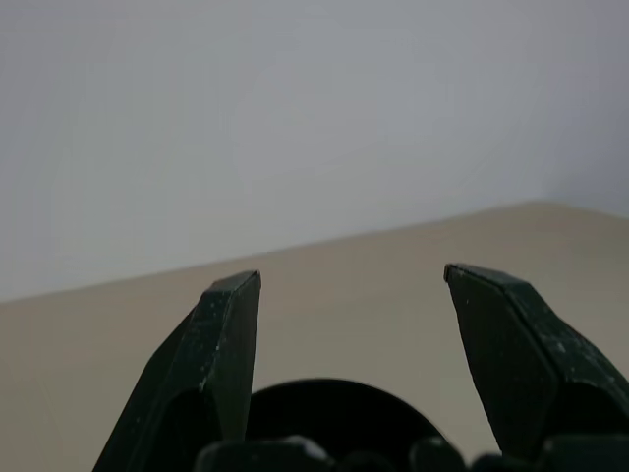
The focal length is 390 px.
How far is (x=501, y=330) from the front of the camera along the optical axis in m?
0.074

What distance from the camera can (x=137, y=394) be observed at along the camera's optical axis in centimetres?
6.0

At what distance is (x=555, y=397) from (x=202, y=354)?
0.184 ft

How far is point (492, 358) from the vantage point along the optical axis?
0.252ft

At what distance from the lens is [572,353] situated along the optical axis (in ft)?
0.203

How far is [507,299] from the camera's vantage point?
0.073 m

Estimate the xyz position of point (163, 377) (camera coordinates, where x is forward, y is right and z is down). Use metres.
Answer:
(0.061, -0.024, 0.022)

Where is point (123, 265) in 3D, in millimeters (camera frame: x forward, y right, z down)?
(543, -269, 40)

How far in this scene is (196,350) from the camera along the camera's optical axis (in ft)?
0.210

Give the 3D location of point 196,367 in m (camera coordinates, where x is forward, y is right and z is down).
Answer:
(0.061, -0.019, 0.021)

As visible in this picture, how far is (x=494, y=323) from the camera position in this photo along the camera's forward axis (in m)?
0.077

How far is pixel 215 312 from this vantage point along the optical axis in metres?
0.072

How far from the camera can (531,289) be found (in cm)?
7.5
